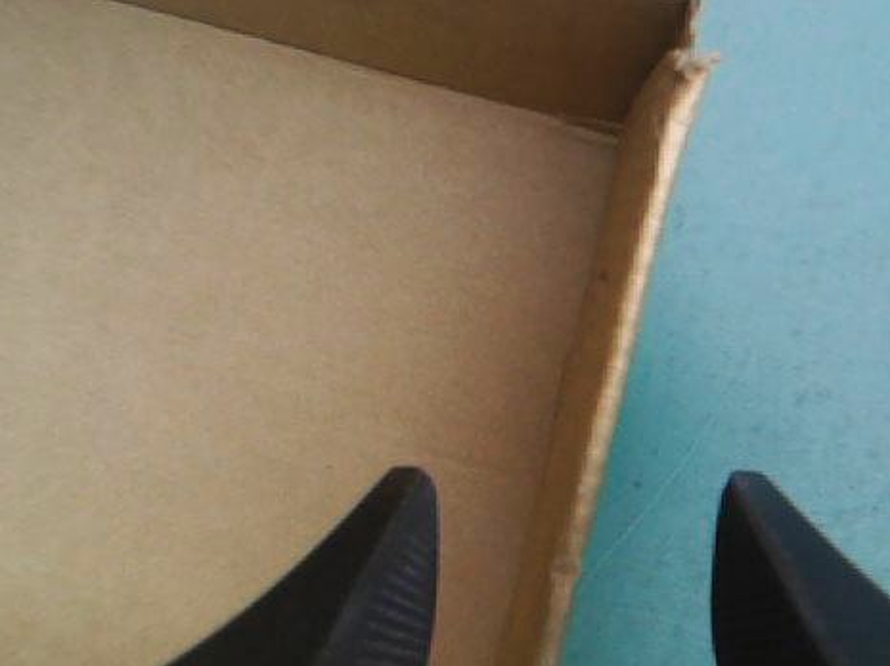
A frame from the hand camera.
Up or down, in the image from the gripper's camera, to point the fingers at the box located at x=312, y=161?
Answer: Up.
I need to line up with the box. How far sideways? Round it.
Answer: 7 centimetres to the left.
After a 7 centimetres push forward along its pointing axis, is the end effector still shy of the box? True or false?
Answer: True.
